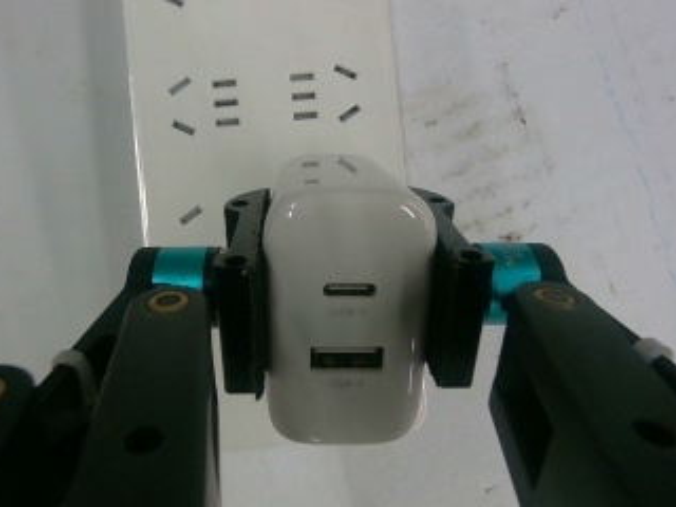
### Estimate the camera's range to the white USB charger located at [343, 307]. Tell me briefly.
About 3.5 inches.

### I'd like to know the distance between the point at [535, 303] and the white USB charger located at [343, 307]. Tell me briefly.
Straight line: 1.3 inches.

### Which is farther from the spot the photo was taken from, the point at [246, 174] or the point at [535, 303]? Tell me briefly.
the point at [246, 174]

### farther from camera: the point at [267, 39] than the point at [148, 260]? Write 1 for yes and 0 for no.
1

